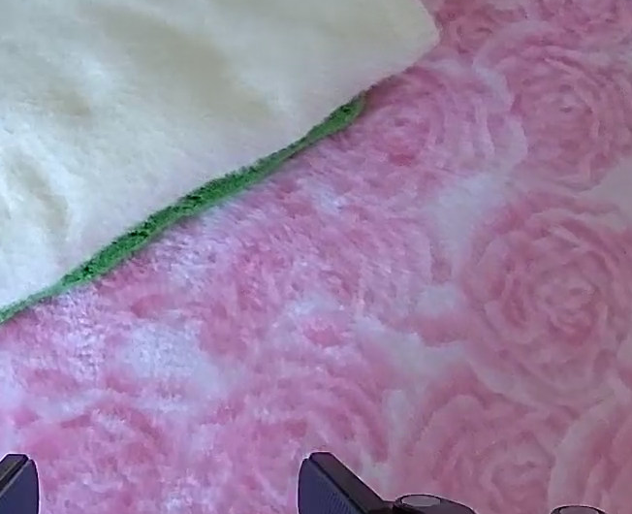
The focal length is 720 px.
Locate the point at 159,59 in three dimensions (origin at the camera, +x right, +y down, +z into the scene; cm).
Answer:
(-8.4, -11.0, 38.3)

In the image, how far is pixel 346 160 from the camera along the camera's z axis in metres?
0.45

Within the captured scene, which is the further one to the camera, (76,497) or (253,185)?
(253,185)

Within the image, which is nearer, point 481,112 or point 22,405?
point 22,405

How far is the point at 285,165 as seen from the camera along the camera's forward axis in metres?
0.45

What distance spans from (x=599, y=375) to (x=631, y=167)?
0.15 metres

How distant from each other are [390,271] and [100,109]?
187mm

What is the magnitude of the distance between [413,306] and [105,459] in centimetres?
19.2

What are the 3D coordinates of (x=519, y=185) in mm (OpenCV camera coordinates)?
(132, -46, 450)

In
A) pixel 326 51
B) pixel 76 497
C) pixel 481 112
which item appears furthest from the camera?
pixel 481 112

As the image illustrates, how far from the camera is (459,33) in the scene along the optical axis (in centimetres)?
49.2

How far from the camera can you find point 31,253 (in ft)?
1.12

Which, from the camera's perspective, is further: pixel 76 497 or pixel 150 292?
pixel 150 292

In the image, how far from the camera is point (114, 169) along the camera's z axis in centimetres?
35.5

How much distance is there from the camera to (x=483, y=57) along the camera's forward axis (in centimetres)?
48.5

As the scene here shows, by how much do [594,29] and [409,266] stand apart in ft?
0.84

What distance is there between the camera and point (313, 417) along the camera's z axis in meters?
0.38

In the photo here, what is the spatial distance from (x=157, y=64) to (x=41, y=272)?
0.13m

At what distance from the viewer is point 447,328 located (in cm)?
40.9

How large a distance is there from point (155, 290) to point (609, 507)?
0.29 meters

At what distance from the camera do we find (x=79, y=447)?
14.31 inches

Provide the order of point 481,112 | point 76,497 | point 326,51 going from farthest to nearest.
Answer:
point 481,112 → point 326,51 → point 76,497

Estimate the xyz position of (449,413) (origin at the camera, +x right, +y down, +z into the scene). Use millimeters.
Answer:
(76, 85, 389)
